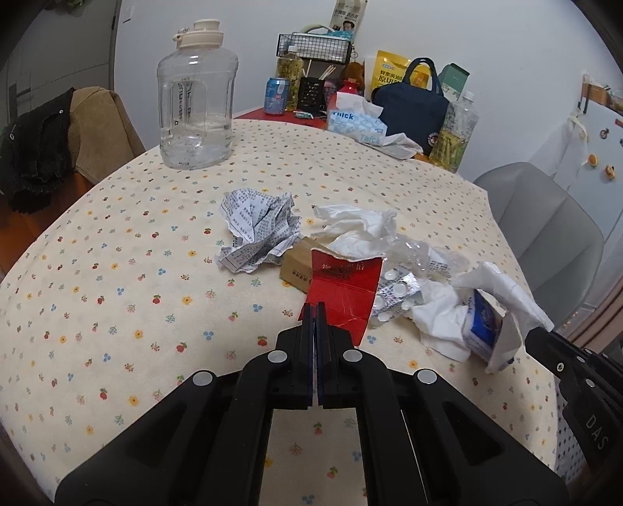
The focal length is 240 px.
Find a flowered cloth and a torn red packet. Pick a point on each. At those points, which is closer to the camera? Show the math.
Flowered cloth: pixel (120, 303), depth ≈ 14.3 cm
Torn red packet: pixel (347, 285), depth ≈ 16.4 cm
Compare the depths: 14.3 < 16.4
Closer to the camera: flowered cloth
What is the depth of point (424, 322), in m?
0.151
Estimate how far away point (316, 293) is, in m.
0.170
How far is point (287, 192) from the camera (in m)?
0.299
